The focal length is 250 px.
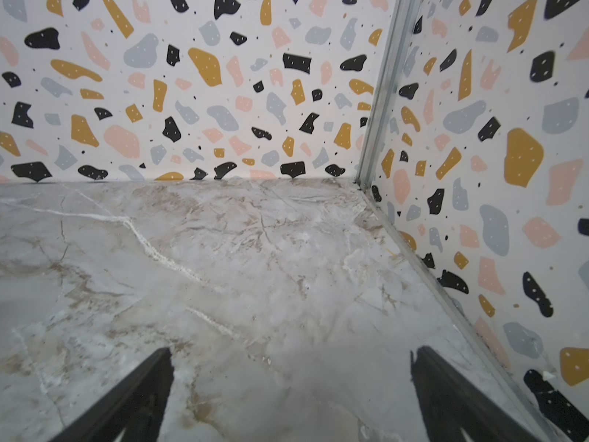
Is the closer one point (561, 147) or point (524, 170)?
point (561, 147)

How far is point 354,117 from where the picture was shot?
0.521 m

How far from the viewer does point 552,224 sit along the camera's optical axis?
0.831 ft

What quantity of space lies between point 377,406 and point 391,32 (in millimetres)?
527

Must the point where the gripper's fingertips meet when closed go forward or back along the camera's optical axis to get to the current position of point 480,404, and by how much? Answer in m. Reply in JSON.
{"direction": "back", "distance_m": 0.029}

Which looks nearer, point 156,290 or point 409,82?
point 156,290

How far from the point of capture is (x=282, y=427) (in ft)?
0.652

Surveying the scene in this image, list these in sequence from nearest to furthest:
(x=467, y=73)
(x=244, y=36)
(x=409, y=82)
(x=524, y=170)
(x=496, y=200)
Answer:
(x=524, y=170), (x=496, y=200), (x=467, y=73), (x=244, y=36), (x=409, y=82)

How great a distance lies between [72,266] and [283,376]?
0.283 m

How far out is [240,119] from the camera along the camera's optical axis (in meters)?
0.481

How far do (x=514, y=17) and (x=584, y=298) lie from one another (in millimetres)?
290

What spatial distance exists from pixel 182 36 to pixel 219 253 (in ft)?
1.097

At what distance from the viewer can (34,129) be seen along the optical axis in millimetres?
425

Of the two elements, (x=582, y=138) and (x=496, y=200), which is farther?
(x=496, y=200)

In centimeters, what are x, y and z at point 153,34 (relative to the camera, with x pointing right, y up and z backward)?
(-22.4, 27.7, -38.7)

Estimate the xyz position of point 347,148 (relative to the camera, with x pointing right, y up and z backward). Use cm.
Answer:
(11.8, 15.2, -55.7)

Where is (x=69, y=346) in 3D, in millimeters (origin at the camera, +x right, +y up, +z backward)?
(-210, -110, -231)

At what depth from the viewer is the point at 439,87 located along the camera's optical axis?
1.259 ft

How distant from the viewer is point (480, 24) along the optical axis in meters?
0.320

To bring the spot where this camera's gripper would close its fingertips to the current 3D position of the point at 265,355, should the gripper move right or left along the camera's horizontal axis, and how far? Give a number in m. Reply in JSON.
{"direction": "left", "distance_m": 0.026}

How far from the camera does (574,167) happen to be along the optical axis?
0.776 ft

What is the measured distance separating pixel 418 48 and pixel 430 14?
4.3cm

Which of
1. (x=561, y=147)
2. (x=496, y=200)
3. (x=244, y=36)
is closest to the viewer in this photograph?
(x=561, y=147)

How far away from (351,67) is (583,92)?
1.085 ft

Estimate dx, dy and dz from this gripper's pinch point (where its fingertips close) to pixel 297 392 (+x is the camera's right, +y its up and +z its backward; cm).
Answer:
(0.5, -9.1, -12.4)

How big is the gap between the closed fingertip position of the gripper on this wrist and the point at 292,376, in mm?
157

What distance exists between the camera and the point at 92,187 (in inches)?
17.27
